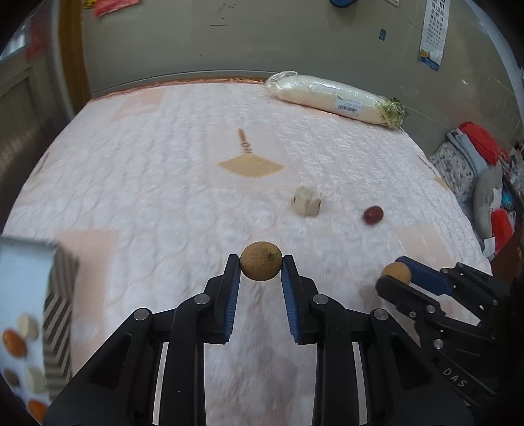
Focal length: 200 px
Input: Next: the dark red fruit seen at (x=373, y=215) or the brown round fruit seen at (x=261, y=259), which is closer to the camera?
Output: the brown round fruit
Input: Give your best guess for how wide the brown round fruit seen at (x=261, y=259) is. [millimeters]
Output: 24 millimeters
